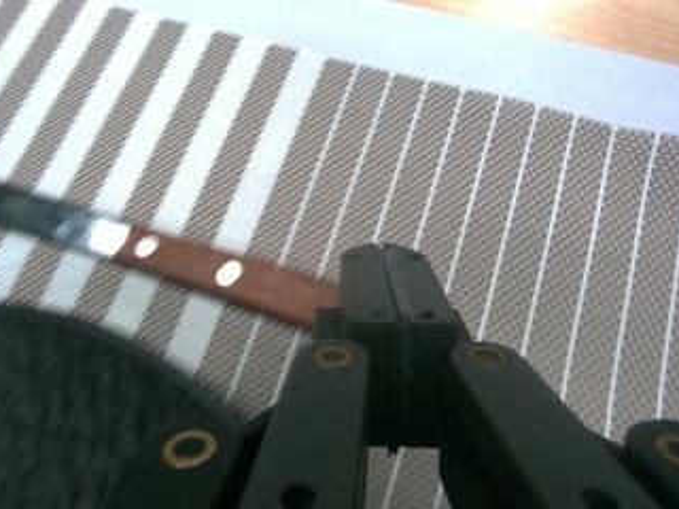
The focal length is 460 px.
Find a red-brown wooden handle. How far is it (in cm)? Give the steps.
Position in the image: (272, 291)
Endpoints: (220, 298), (234, 258)
Size in pixels = sqrt((234 - 220)**2 + (298 - 258)**2) = 42 px
True size ~ 1.2 cm
Distance from the camera = focal length * true size / size in pixels = 460 * 1.2 / 42 = 13.1 cm
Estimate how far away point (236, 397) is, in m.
0.137
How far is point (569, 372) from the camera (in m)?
0.135
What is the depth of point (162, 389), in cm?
11.6
